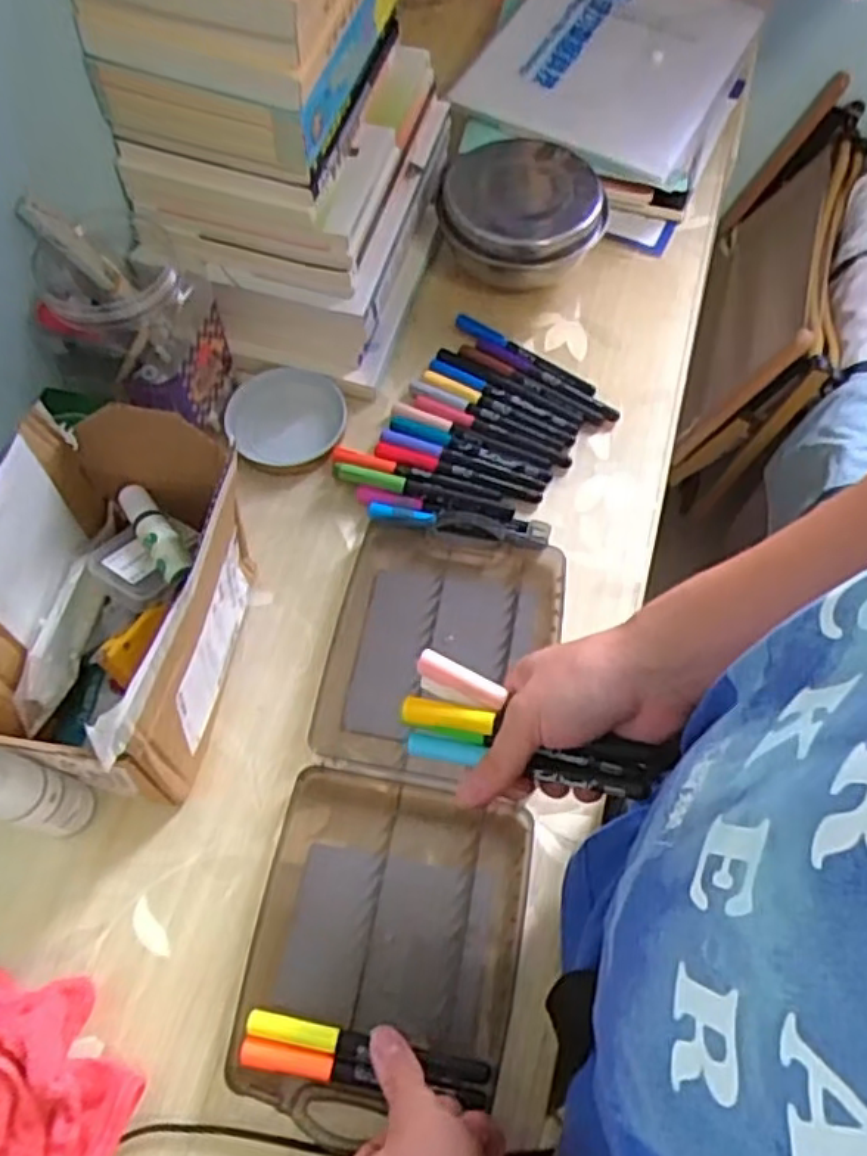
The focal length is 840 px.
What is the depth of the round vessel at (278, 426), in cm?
65.0
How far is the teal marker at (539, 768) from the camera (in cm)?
43.5
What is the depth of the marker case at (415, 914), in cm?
53.3
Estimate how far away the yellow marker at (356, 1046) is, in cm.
45.6
